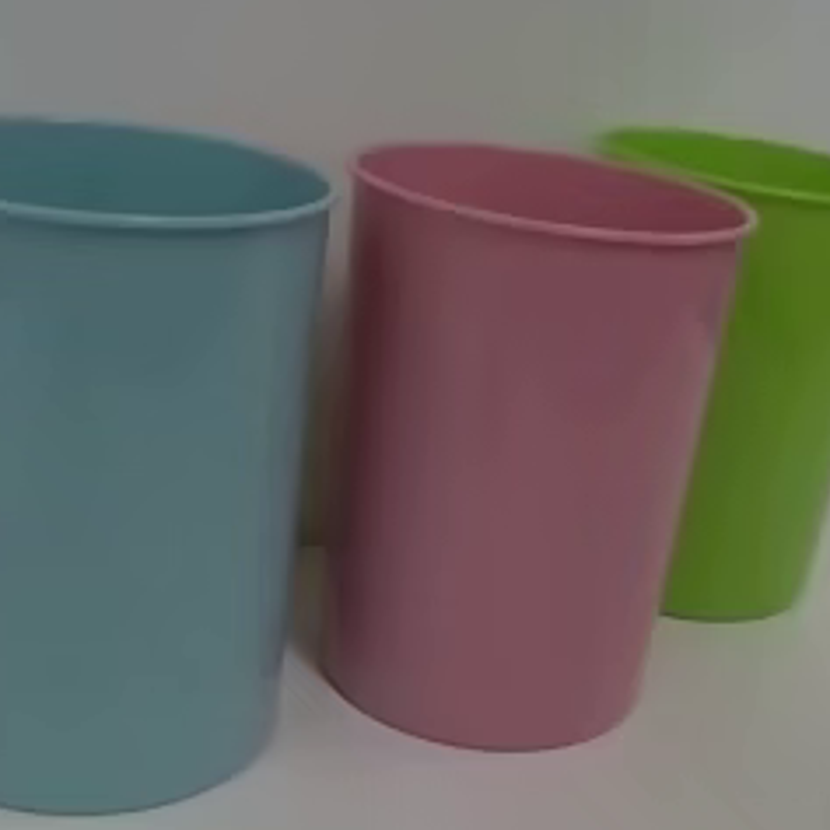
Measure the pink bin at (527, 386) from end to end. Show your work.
Real size ≈ 26.9 cm
Edge pixels: (423, 733), (564, 154)
Apparent size = sqrt((564 - 423)^2 + (733 - 154)^2) = 596 px
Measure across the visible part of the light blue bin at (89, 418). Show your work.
Real size ≈ 26.6 cm
Edge pixels: (91, 127), (91, 810)
Apparent size = 810 - 127 = 683 px
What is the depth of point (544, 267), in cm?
48.6
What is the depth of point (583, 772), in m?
0.572
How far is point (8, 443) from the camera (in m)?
0.436
